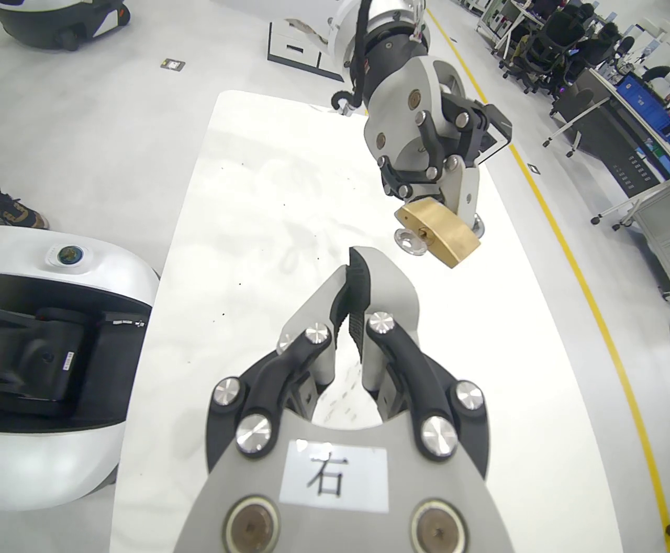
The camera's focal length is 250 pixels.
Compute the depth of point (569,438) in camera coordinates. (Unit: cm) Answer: approx. 31.9 centimeters
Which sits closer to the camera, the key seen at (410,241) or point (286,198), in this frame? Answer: the key seen at (410,241)
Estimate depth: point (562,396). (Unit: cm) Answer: approx. 34.8 centimeters
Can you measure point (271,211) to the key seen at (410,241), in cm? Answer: approx. 27.0 centimeters
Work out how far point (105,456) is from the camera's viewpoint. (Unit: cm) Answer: approx. 50.1 centimeters
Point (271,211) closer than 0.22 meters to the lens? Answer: no
